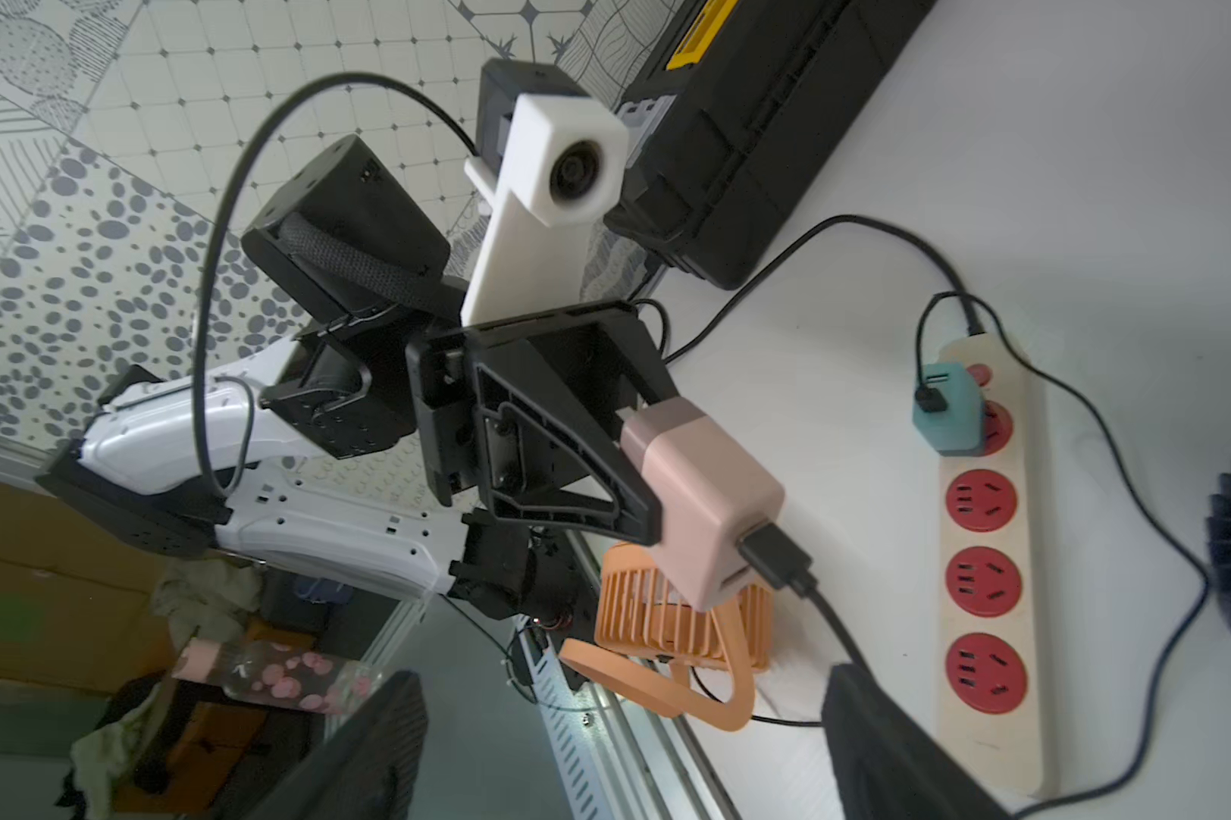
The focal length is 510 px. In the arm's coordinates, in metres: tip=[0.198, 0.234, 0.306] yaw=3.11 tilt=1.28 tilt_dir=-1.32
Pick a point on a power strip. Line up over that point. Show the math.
Power strip: at (993, 718)
Spot straight below the gripper: (1021, 814)
Error right in the picture ≈ 0.010 m (as if seen from straight overhead; perspective puts the point's pixel left of the landing spot)
Error up in the picture ≈ 0.034 m
Picture right, in the arm's axes = (cos(yaw), sin(yaw)) = (cos(3.11), sin(3.11)) = (-1.000, 0.032)
Picture up, in the arm's axes = (-sin(yaw), cos(yaw)) = (-0.032, -1.000)
Move = error right × picture right + error up × picture up = 0.010 × (-1.000, 0.032) + 0.034 × (-0.032, -1.000) = (-0.011, -0.034) m
Target = tip + move = (0.198, 0.234) + (-0.011, -0.034) = (0.187, 0.200) m
Distance to move = √((-0.011)² + (-0.034)²) = 0.036 m
Lined up already (within 0.02 m)? 0.036 ≥ 0.02, so no
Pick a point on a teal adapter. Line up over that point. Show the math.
Teal adapter: at (947, 414)
Spot straight below the gripper: (1021, 814)
Error right in the picture ≈ 0.055 m (as if seen from straight overhead; perspective puts the point's pixel left of the landing spot)
Error up in the picture ≈ 0.165 m
Picture right, in the arm's axes = (cos(yaw), sin(yaw)) = (cos(3.11), sin(3.11)) = (-1.000, 0.032)
Picture up, in the arm's axes = (-sin(yaw), cos(yaw)) = (-0.032, -1.000)
Move = error right × picture right + error up × picture up = 0.055 × (-1.000, 0.032) + 0.165 × (-0.032, -1.000) = (-0.060, -0.163) m
Target = tip + move = (0.198, 0.234) + (-0.060, -0.163) = (0.138, 0.071) m
Distance to move = √((-0.060)² + (-0.163)²) = 0.174 m
Lined up already (within 0.02 m)? 0.174 ≥ 0.02, so no
